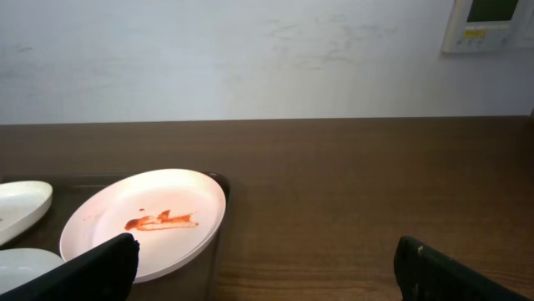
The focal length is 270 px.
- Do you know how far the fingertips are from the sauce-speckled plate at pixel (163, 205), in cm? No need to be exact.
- The Euclidean distance from the gripper fingertips to the sauce-speckled plate at pixel (163, 205) is 31 centimeters.
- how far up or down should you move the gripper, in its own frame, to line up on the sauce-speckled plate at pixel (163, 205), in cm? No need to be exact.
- For the arm to point straight at the sauce-speckled plate at pixel (163, 205), its up/down shift in the gripper's own frame is 15 centimeters down.
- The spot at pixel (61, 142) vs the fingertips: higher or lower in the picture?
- In the picture, the spot at pixel (61, 142) appears higher than the fingertips.
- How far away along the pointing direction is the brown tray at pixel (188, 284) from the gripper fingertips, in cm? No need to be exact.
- Along where the gripper points, the separation between its tips and the brown tray at pixel (188, 284) is 12 centimeters.
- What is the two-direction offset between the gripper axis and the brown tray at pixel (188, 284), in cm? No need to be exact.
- The sideways and vertical offset from the gripper's axis to the brown tray at pixel (188, 284) is 8 centimeters to the left and 16 centimeters down.
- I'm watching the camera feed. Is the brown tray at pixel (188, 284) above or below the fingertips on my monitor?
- In the photo, the brown tray at pixel (188, 284) is below the fingertips.
